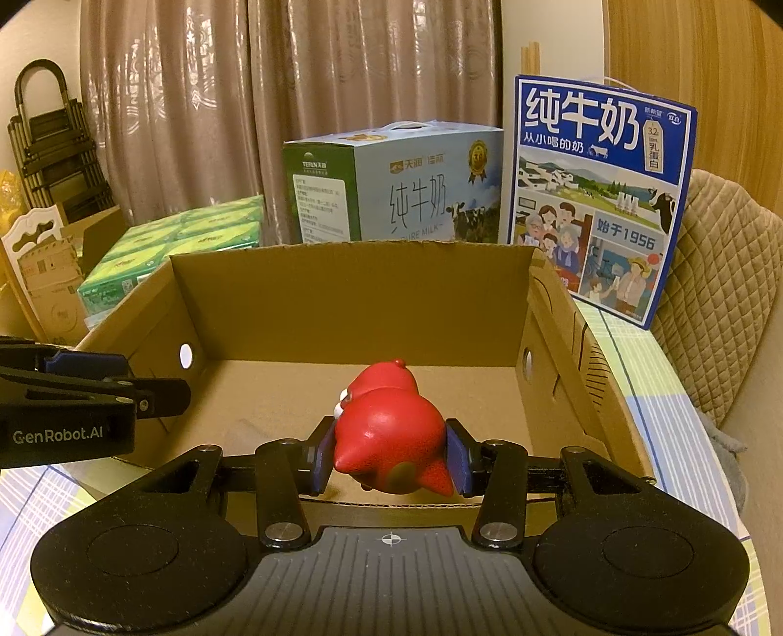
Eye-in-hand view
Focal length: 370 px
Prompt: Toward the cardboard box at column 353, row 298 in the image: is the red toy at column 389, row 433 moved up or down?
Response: up

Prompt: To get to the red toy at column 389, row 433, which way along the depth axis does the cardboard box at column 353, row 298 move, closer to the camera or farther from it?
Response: closer

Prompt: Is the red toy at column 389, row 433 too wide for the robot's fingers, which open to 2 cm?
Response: yep

